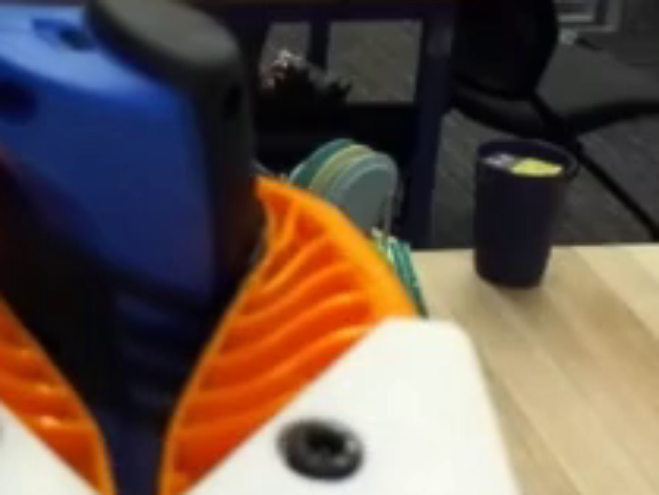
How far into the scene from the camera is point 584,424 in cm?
82.5

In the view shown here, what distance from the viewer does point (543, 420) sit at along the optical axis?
82.3 centimetres

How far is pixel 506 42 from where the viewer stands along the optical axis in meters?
2.67

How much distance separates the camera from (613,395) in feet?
2.82

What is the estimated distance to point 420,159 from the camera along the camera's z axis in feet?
8.19
